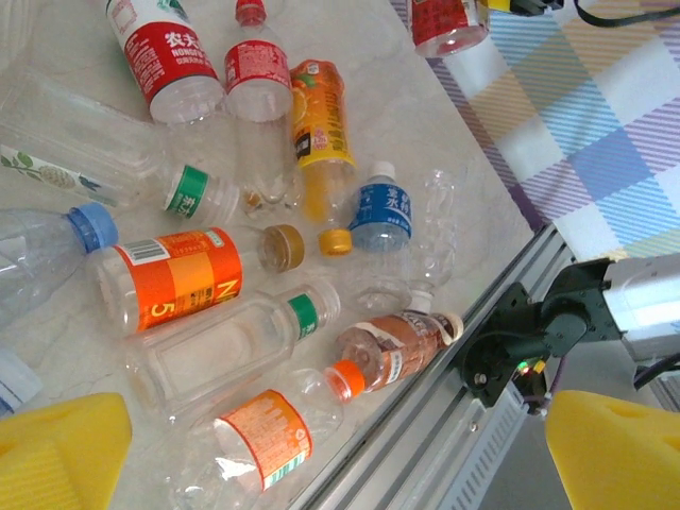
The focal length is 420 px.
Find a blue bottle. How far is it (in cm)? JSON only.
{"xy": [380, 225], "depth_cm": 40.0}
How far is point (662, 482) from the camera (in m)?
0.062
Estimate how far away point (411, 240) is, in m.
0.486
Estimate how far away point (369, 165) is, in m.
0.507
